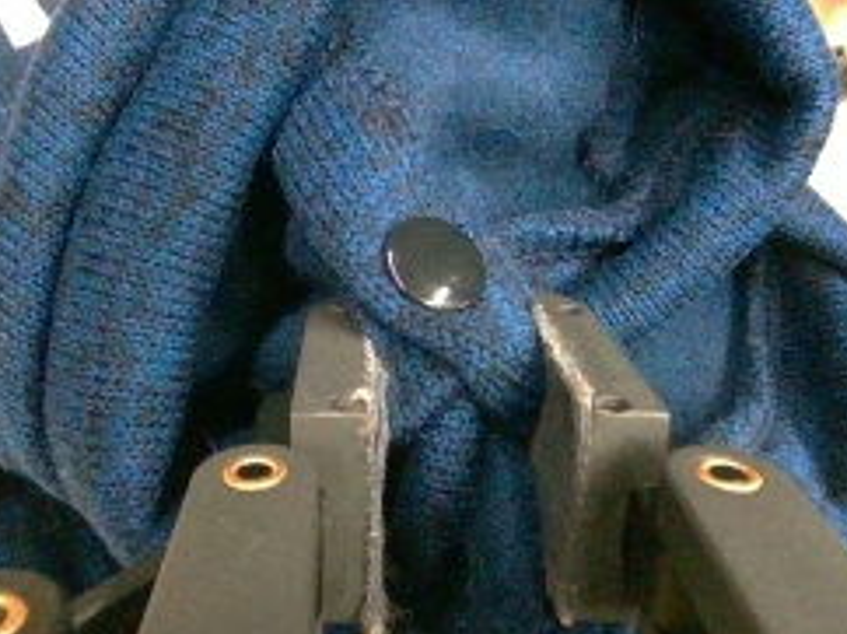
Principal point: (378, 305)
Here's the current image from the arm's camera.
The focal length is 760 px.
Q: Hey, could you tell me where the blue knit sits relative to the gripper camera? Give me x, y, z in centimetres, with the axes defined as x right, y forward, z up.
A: (-2.3, 8.2, 1.3)
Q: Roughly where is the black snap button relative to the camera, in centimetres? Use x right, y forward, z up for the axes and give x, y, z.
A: (0.7, 8.9, 0.5)
